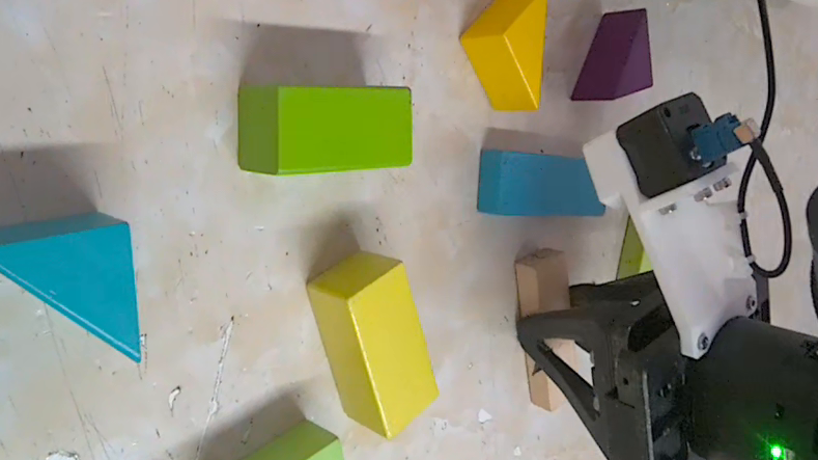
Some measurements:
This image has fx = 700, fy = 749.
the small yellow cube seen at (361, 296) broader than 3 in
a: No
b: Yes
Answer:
a
